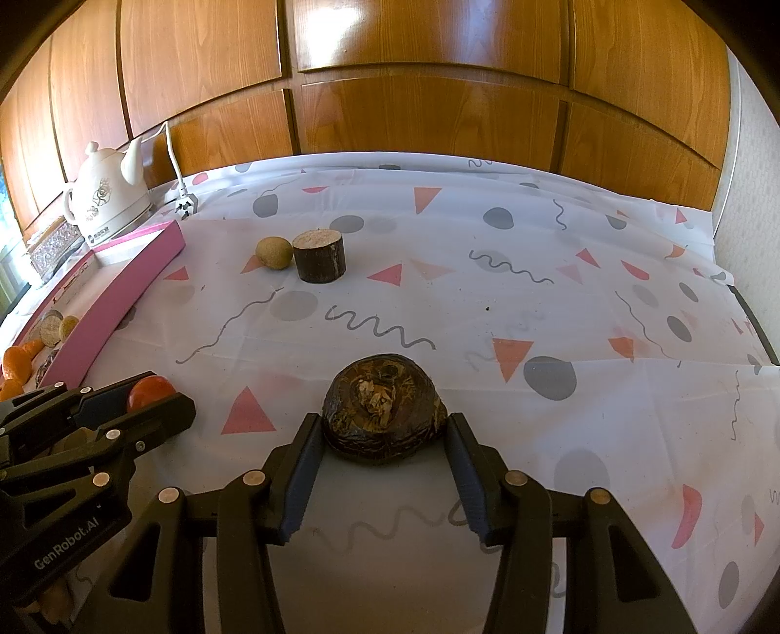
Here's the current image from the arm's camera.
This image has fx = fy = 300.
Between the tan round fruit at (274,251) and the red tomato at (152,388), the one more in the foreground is the red tomato.
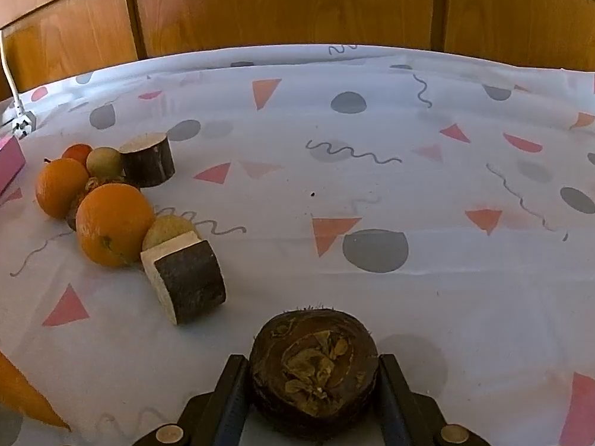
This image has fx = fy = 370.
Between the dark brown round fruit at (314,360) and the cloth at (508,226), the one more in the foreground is the dark brown round fruit.
